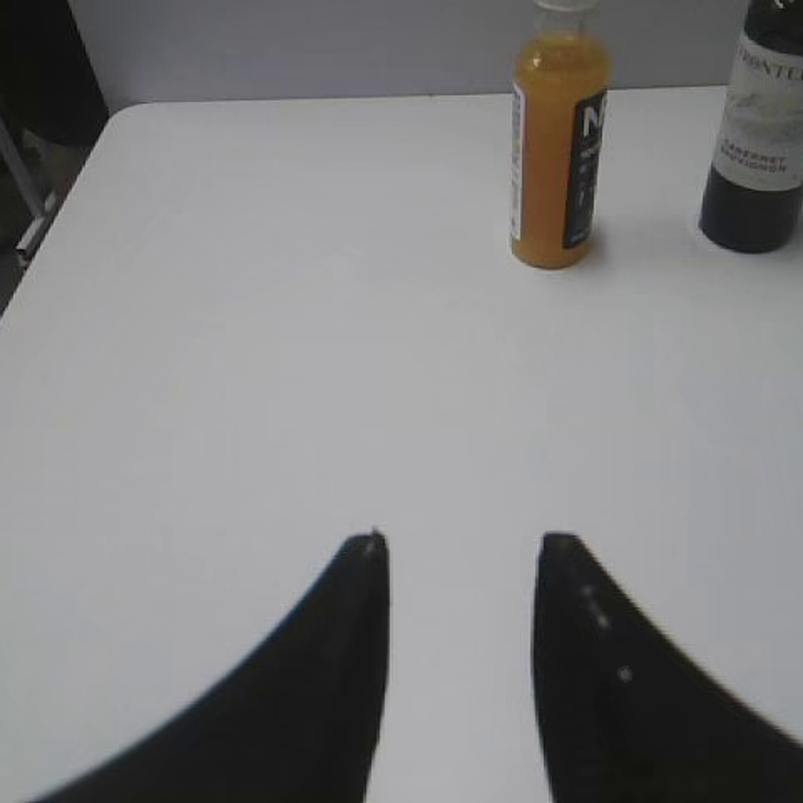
### To push the wine bottle at column 778, row 126 toward the orange juice bottle at column 557, row 136, which side of the wine bottle at column 778, row 126 does my hand go on, left or right, from the camera's view?
Right

### Which side of the gripper, from the camera's view, would an incorrect description put the orange juice bottle at column 557, row 136 on, right or left?
Left

